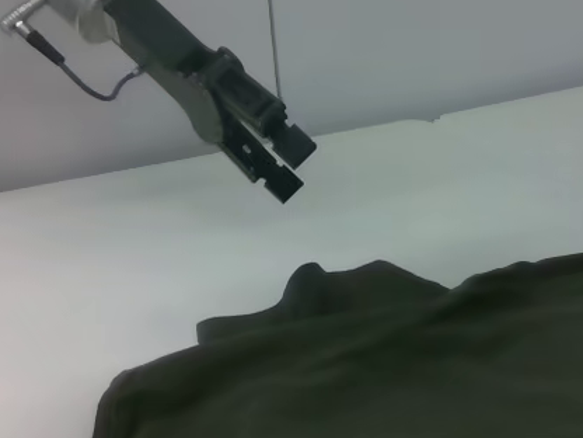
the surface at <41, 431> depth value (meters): 0.479
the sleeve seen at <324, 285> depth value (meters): 0.582
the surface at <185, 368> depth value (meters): 0.497
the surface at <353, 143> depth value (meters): 0.854
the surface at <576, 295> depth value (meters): 0.541
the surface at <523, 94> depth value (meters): 0.963
